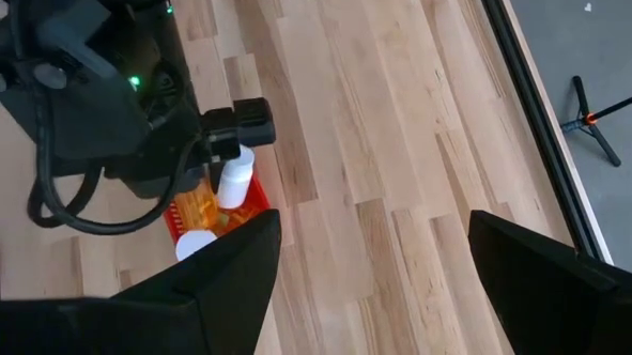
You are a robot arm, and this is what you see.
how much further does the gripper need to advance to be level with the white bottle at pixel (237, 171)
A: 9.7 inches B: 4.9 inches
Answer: A
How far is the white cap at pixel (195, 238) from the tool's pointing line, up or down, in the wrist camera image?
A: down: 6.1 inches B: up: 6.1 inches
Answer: A
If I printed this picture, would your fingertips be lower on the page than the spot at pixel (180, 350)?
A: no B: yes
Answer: A
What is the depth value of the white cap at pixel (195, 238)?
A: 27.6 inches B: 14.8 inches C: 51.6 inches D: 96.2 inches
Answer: B
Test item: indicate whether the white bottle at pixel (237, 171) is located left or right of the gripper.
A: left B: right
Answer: A
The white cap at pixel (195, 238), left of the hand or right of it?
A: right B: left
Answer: B
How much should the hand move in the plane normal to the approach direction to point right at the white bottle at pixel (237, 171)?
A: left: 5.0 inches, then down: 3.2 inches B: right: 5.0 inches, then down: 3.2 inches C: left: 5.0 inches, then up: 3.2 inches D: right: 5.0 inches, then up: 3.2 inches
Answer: A
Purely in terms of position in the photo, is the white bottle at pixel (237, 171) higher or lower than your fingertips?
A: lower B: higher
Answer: B
